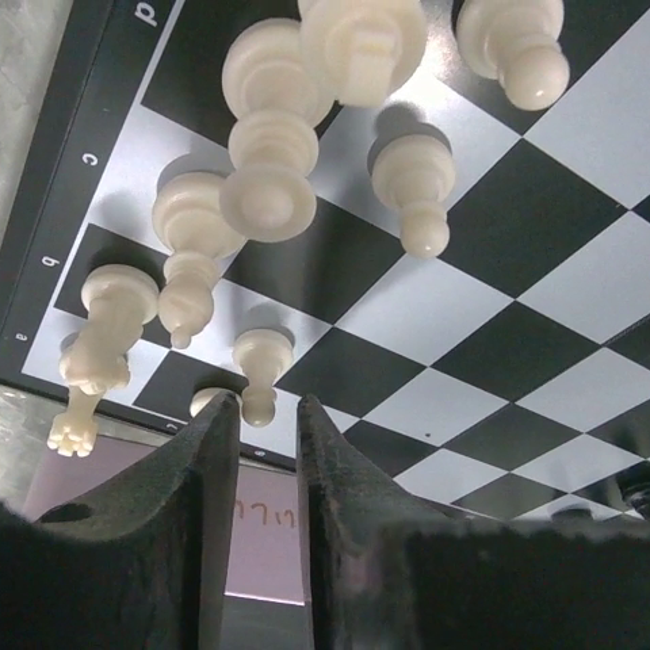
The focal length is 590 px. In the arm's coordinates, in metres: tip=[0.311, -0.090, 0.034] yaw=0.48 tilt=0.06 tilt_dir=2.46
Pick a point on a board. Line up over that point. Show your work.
Board: at (634, 305)
Going straight down, the gripper lands at: (269, 379)
Offset right in the picture ~ 0.089 m
Offset up in the picture ~ 0.021 m
Picture right, in the arm's axes = (cos(yaw), sin(yaw)) = (cos(0.48), sin(0.48)) = (0.887, 0.462)
Picture up, in the arm's axes = (-sin(yaw), cos(yaw)) = (-0.462, 0.887)
Move = offset right * picture right + offset up * picture up = 0.089 * (0.887, 0.462) + 0.021 * (-0.462, 0.887) = (0.069, 0.060) m
New position = tip + move = (0.311, -0.090) + (0.069, 0.060) = (0.380, -0.030) m
Distance to move = sqrt(0.069**2 + 0.060**2) = 0.091 m
Lined up before moving (within 0.02 m)? 0.091 >= 0.02, so no
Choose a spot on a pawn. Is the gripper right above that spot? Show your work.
Pawn: at (507, 27)
Going straight down, the gripper lands at: (269, 379)
Offset right in the picture ~ 0.037 m
Offset up in the picture ~ 0.089 m
Picture right, in the arm's axes = (cos(yaw), sin(yaw)) = (cos(0.48), sin(0.48)) = (0.887, 0.462)
Picture up, in the arm's axes = (-sin(yaw), cos(yaw)) = (-0.462, 0.887)
Move = offset right * picture right + offset up * picture up = 0.037 * (0.887, 0.462) + 0.089 * (-0.462, 0.887) = (-0.008, 0.096) m
New position = tip + move = (0.311, -0.090) + (-0.008, 0.096) = (0.303, 0.006) m
Distance to move = sqrt((-0.008)**2 + 0.096**2) = 0.096 m
Lined up (within 0.02 m)? 0.096 >= 0.02, so no
